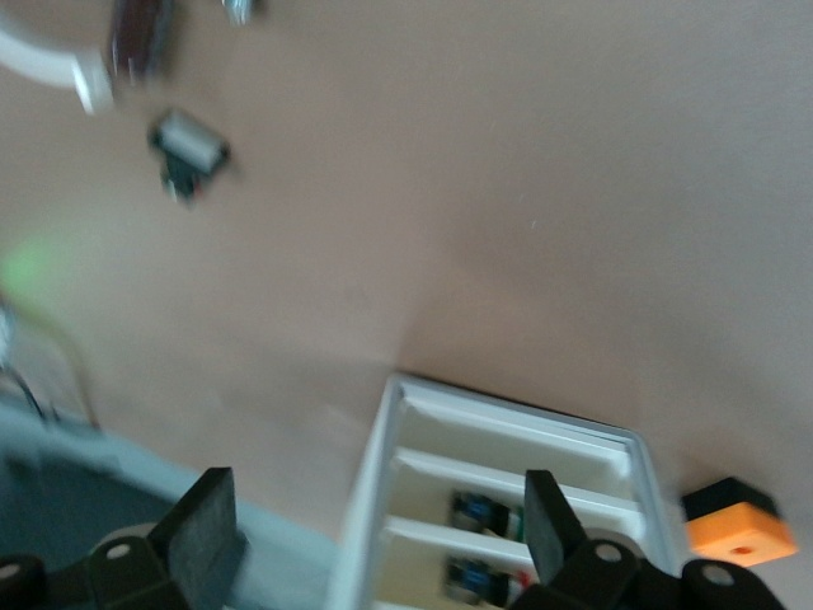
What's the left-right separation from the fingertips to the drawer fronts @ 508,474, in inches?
Should be 4.1 in right.
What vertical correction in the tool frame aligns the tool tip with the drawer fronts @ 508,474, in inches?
Move 4.9 in down.
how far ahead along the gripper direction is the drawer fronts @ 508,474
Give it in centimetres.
Roughly 30.2 cm ahead of the tips.
